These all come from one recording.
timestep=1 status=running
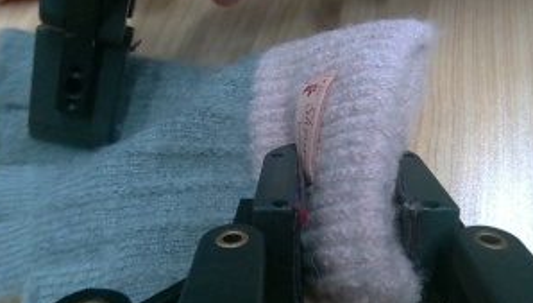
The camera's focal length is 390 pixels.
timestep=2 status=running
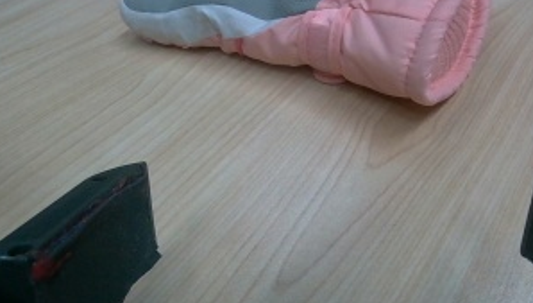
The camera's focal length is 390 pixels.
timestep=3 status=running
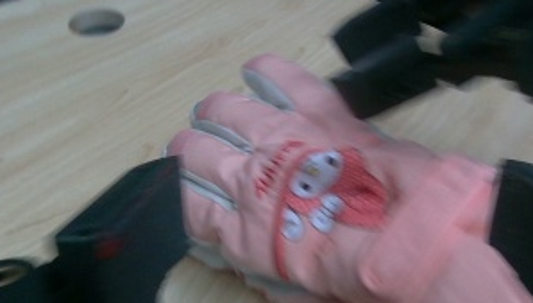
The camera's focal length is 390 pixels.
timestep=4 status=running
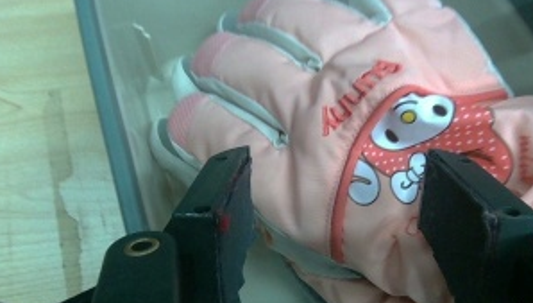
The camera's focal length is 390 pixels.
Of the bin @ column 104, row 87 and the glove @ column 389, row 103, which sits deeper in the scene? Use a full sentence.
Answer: Checking the bin @ column 104, row 87 against the glove @ column 389, row 103, the farther from the camera turns out to be the bin.
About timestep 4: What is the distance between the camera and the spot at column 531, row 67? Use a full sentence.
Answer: The distance between the lens and the spot at column 531, row 67 is 0.177 m.
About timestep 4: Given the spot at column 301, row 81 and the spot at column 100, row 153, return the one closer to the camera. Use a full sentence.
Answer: Comparing how far the spot at column 301, row 81 and the spot at column 100, row 153 are from the camera, the nearer is the spot at column 301, row 81.
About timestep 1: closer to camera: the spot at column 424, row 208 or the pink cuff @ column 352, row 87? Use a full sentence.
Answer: Between the pink cuff @ column 352, row 87 and the spot at column 424, row 208, the nearer to the camera turns out to be the spot at column 424, row 208.
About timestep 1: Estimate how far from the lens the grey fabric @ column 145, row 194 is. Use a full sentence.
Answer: The estimated depth of the grey fabric @ column 145, row 194 from the camera is 0.118 m.
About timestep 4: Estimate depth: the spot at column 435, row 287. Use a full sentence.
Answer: Looking through the camera, the spot at column 435, row 287 is about 0.089 m away.
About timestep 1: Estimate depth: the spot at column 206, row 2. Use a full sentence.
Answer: The spot at column 206, row 2 has a depth from the camera of 0.198 m.
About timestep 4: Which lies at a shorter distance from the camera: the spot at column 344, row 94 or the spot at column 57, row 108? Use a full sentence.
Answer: Between the spot at column 344, row 94 and the spot at column 57, row 108, the one that comes first in depth is the spot at column 344, row 94.
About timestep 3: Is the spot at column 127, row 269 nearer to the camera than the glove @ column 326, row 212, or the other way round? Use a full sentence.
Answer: When the glove @ column 326, row 212 and the spot at column 127, row 269 are compared by distance to the camera, the closer is the spot at column 127, row 269.
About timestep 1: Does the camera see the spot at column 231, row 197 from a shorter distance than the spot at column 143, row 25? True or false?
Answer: true
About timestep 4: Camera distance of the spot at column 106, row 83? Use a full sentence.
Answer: The photo places the spot at column 106, row 83 at a depth of 0.125 m.
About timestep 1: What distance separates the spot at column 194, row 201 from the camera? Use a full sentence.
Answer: The camera sees the spot at column 194, row 201 at a depth of 0.116 m.
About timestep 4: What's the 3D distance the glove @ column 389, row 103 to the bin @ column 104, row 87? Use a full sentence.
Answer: In the real scene, the glove @ column 389, row 103 and the bin @ column 104, row 87 are separated by 0.086 m, point to point.
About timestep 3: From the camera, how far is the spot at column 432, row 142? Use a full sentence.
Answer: The distance between the lens and the spot at column 432, row 142 is 0.298 m.
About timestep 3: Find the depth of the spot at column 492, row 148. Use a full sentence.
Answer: The camera is separated from the spot at column 492, row 148 by 0.296 m.
